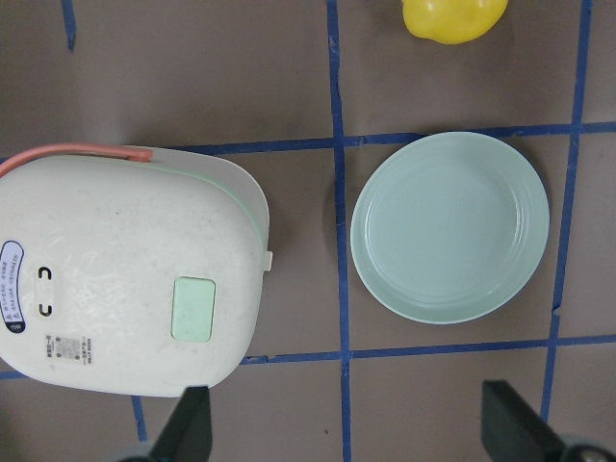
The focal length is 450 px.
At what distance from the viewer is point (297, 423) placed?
1.758ft

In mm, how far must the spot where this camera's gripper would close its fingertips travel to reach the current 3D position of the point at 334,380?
379

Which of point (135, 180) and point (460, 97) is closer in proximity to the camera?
point (135, 180)

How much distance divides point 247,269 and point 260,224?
5.2cm

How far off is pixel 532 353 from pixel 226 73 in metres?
0.454

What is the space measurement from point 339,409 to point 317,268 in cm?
18.0

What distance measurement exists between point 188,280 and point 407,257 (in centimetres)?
25.9

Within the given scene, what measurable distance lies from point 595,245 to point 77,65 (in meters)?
0.559

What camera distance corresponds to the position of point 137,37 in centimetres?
41.9

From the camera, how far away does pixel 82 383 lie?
30.7 centimetres

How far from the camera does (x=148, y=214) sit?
277mm

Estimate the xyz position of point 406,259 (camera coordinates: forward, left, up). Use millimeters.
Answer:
(472, -102, -30)

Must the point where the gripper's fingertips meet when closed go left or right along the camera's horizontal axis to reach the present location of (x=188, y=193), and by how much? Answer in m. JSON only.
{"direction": "left", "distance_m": 0.088}

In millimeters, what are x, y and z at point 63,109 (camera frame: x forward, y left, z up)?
(434, 240, 119)

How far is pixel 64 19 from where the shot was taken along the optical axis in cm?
41.4

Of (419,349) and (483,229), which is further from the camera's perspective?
(419,349)

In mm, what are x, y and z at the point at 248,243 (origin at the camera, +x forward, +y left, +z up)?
(294, 40, -9)

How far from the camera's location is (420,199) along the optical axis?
1.498 feet

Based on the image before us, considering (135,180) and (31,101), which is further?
(31,101)

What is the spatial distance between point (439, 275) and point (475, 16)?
0.250 meters

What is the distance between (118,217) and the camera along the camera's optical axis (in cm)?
27.6

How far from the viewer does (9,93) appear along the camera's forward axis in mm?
429

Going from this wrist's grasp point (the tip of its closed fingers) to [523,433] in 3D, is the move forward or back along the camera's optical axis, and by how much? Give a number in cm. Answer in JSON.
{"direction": "back", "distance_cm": 4.2}

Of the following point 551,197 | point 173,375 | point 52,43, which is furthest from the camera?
point 551,197

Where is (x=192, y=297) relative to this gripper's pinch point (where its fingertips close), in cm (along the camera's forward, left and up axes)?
(12.9, 8.7, 1.4)

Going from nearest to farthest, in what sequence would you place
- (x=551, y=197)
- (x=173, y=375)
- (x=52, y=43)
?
(x=173, y=375) → (x=52, y=43) → (x=551, y=197)

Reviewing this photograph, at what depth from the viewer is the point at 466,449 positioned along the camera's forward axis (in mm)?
549
